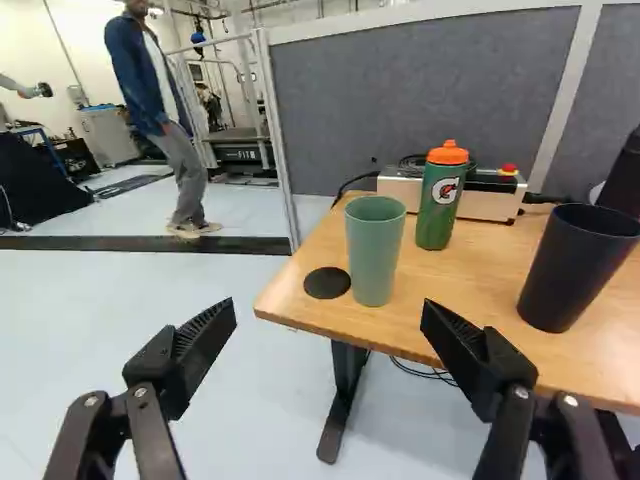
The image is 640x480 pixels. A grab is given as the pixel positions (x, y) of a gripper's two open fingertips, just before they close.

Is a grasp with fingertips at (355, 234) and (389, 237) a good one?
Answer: No

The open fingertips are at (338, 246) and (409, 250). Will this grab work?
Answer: No

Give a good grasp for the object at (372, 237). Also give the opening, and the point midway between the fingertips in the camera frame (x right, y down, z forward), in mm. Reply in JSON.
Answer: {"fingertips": [[341, 235], [407, 237]], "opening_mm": 90, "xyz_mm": [62, -17, 330]}

